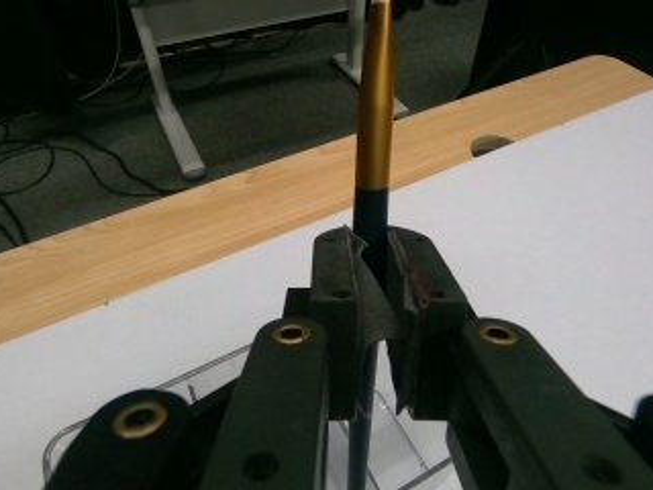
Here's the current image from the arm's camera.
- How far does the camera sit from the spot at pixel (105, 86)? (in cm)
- 172.8 cm
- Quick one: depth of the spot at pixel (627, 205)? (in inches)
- 13.3 in
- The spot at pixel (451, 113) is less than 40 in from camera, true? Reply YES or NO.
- YES
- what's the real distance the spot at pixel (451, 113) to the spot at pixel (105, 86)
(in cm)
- 169.4 cm
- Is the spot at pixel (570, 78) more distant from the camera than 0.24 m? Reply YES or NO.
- YES
